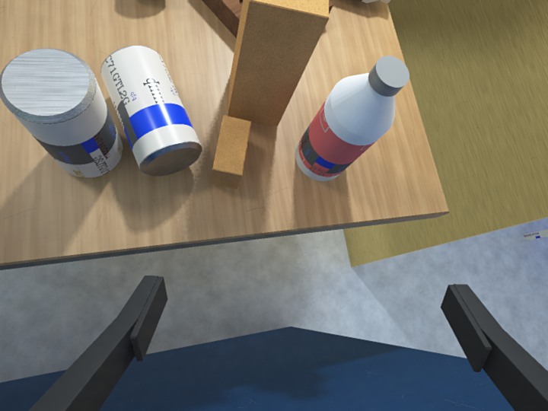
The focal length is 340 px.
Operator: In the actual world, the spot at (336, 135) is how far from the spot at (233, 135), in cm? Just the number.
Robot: 11.1
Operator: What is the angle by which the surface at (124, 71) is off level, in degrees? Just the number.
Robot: 22
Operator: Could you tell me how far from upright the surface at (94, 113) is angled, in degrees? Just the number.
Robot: 0
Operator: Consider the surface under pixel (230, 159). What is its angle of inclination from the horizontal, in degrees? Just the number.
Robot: 0
